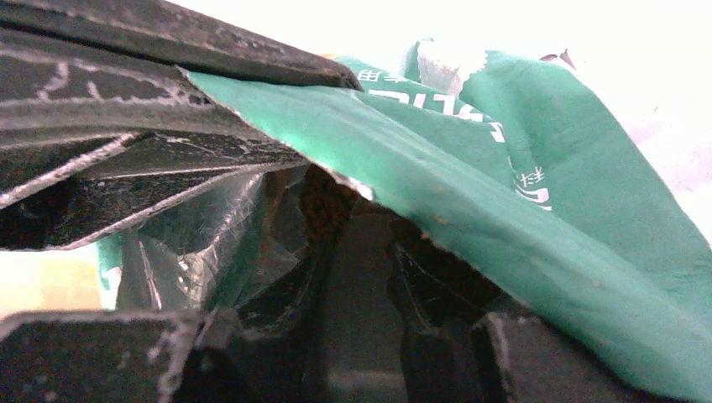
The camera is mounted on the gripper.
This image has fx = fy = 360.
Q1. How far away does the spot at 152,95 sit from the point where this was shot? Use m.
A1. 0.047

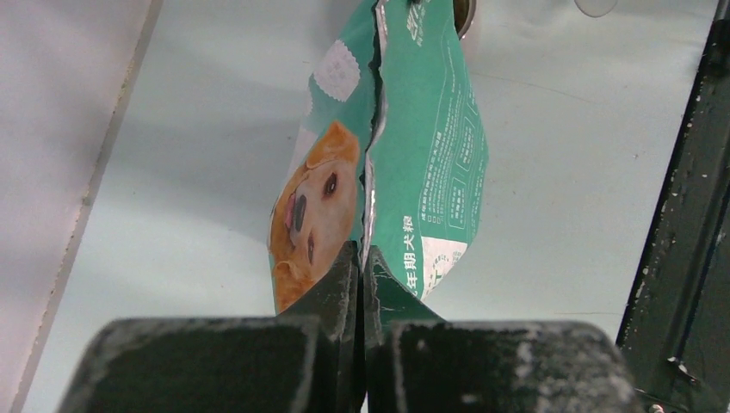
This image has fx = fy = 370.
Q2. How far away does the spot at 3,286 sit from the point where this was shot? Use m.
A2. 0.466

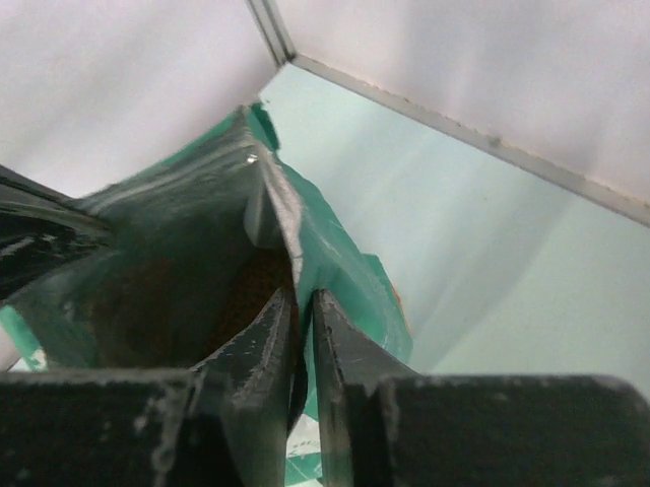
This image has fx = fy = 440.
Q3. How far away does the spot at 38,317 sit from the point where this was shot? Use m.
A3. 0.173

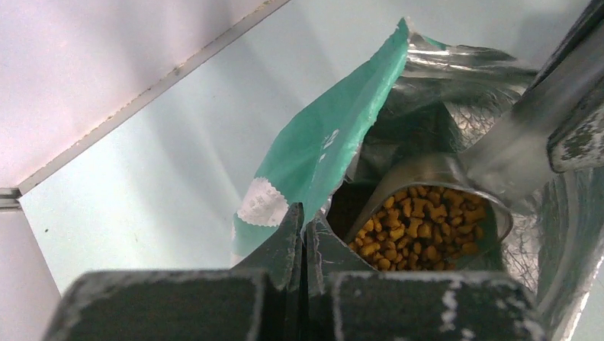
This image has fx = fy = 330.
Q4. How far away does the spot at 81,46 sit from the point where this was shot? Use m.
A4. 0.401

